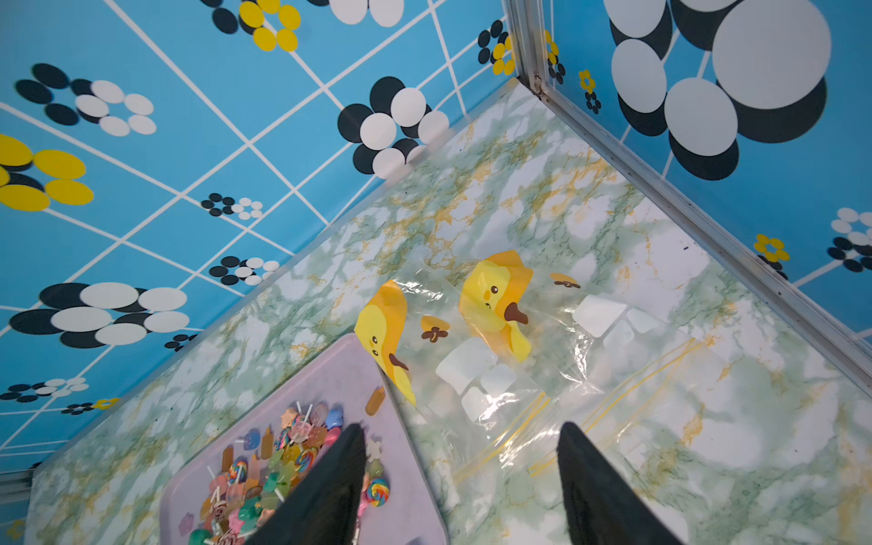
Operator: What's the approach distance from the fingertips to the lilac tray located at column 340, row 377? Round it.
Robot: approximately 23 cm
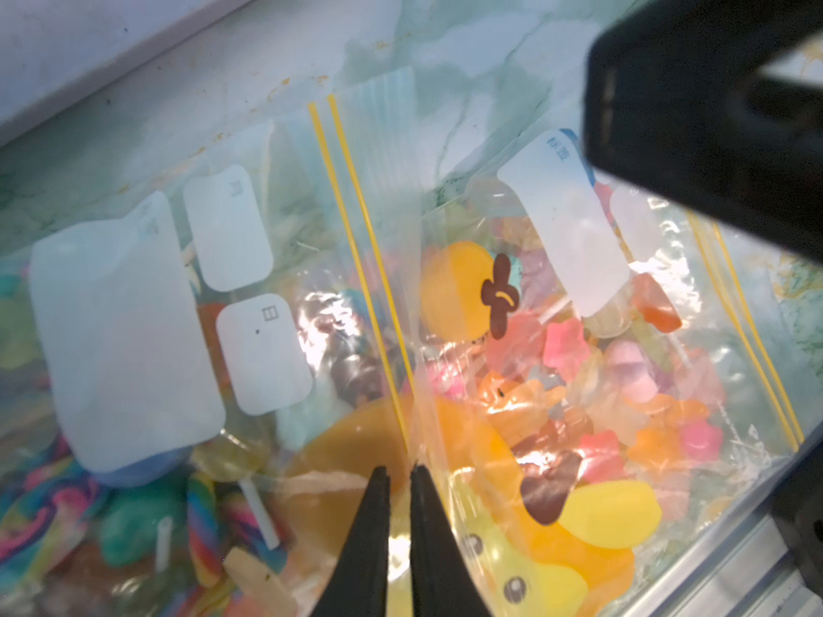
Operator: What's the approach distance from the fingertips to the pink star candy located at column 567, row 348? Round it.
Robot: approximately 4 cm
